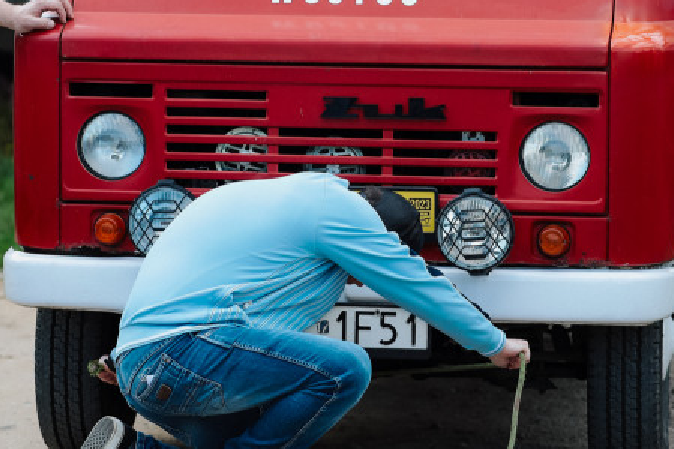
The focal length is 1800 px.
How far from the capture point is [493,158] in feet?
16.3

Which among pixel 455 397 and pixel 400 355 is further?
pixel 455 397

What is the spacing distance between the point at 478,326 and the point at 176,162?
1054 mm

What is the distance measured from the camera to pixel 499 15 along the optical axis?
5019 millimetres

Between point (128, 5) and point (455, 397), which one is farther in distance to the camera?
point (455, 397)

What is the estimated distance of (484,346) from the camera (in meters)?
4.61

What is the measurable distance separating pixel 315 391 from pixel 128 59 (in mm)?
1097

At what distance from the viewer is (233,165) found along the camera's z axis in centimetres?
506

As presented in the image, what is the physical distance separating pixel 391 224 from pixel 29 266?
1.11m

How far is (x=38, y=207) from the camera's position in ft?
16.8

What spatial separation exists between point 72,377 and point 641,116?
186cm

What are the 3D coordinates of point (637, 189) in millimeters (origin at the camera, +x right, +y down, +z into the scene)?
(823, -95, 4919)

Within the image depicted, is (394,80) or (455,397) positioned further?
(455,397)

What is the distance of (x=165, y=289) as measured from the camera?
4.60 m

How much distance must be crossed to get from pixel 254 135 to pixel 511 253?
0.79 m

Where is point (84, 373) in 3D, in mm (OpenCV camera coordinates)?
(-754, 444, 5390)

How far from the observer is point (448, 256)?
4.89 m

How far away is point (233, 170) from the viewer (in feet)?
16.6

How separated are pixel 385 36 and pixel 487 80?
31 centimetres

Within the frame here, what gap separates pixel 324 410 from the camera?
4736 mm

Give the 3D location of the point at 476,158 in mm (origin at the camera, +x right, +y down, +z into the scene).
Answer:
(387, -183, 4976)
